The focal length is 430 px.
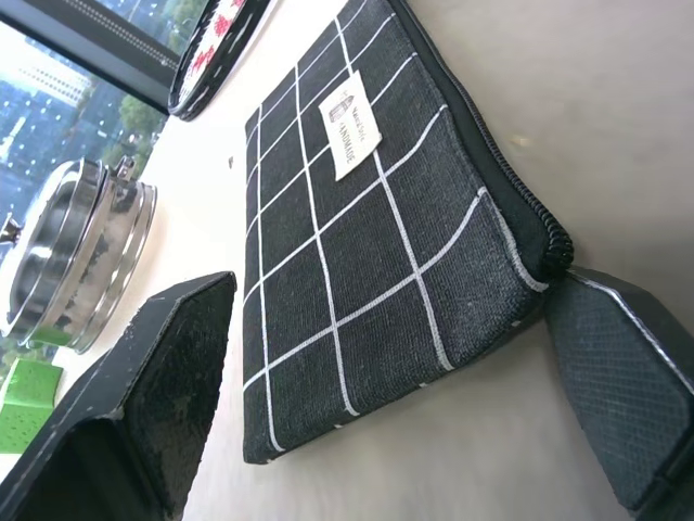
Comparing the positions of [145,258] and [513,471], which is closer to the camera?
[513,471]

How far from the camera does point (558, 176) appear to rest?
0.338 feet

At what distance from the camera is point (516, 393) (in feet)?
0.30

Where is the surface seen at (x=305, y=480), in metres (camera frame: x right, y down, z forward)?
(-0.013, 0.066, 0.130)

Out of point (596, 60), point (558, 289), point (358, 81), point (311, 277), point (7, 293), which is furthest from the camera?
point (7, 293)

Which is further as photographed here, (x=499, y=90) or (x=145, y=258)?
(x=145, y=258)

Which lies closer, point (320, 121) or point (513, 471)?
point (513, 471)

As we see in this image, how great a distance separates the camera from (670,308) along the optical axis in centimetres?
8.3

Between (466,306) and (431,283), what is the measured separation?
0.01m

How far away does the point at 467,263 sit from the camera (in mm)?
101

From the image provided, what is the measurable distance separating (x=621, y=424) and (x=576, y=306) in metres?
0.02

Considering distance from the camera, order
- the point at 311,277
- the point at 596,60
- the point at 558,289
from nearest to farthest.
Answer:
the point at 558,289, the point at 596,60, the point at 311,277

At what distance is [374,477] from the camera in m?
0.11

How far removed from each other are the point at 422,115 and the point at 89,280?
1.263ft

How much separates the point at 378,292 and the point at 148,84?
75.4 centimetres

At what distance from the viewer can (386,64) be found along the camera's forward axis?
0.549 ft

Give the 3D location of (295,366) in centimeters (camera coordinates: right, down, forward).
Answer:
(-1.7, 3.4, 14.2)

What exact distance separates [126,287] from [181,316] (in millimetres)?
380

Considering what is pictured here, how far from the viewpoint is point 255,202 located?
0.21 meters

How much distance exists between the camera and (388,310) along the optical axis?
0.12 metres

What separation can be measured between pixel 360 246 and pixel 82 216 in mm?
367

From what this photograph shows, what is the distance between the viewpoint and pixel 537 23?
128 mm

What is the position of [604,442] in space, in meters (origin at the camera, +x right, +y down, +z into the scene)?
(0.043, 0.030, 0.071)
